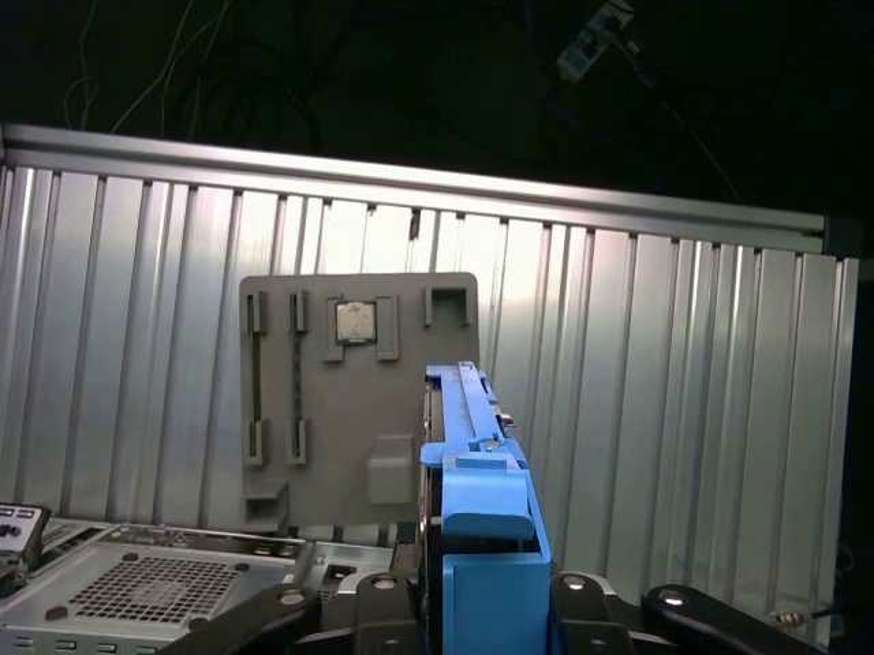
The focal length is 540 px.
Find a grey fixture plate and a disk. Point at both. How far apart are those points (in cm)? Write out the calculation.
Grey fixture plate: at (358, 396), depth ≈ 46.9 cm
Disk: at (477, 466), depth ≈ 11.4 cm
Gap across the image ≈ 8.1 cm
Depth gap = 46.9 - 11.4 = 35.5 cm
Straight-line distance = √(gap across the image² + depth gap²) = √(8.1² + 35.5²) = 36.4 cm
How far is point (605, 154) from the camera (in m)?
1.362
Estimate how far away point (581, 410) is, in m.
0.490
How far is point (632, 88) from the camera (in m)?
1.360
